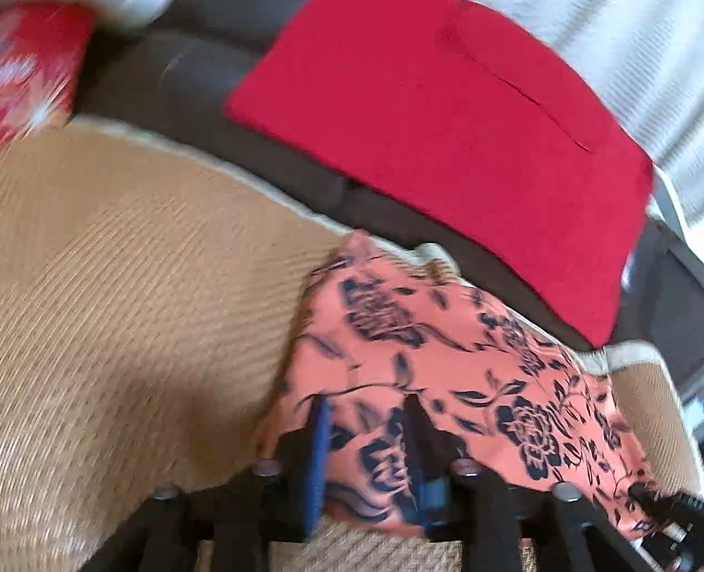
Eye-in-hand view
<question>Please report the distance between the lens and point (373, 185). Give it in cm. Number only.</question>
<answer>52.1</answer>
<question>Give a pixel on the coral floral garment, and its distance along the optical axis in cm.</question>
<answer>(451, 356), 26.4 centimetres</answer>
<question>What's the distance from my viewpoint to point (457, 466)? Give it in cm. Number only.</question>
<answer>7.4</answer>
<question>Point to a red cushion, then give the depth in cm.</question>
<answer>(434, 121), 51.8 centimetres</answer>
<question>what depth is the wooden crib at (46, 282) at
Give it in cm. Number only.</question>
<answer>No wooden crib visible.</answer>
